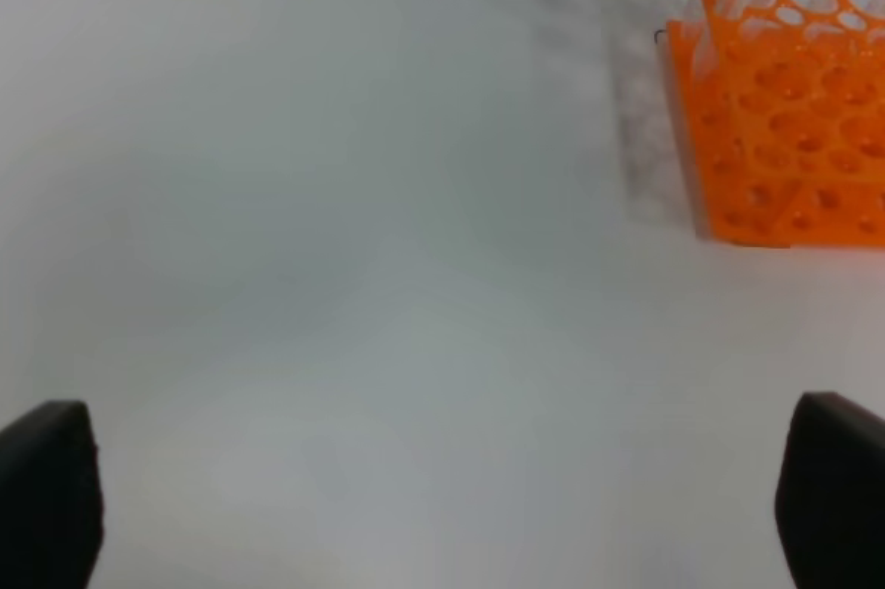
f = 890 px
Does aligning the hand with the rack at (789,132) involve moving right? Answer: yes
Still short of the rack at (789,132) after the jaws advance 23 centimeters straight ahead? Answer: yes
